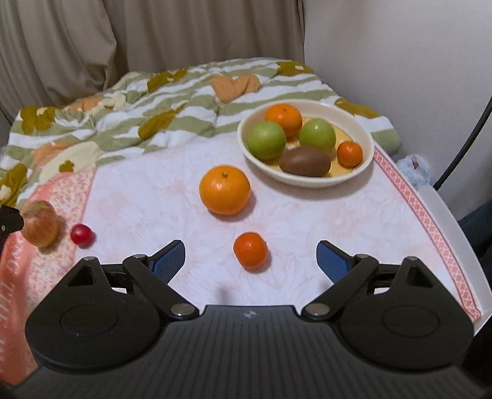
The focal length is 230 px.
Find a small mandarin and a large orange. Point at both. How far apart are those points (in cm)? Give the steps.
Small mandarin: at (250, 250), depth ≈ 20.7 cm
Large orange: at (224, 189), depth ≈ 24.3 cm
Difference across the image ≈ 6.2 cm
Depth difference = 24.3 - 20.7 = 3.6 cm
Straight-line distance = sqrt(difference across the image^2 + depth difference^2) = sqrt(6.2^2 + 3.6^2) = 7.2 cm
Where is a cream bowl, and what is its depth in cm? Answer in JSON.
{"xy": [307, 182], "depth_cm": 25.2}
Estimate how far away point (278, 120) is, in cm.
32.6
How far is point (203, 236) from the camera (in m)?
0.251
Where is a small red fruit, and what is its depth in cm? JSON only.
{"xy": [81, 235], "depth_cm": 23.4}
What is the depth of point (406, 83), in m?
0.606
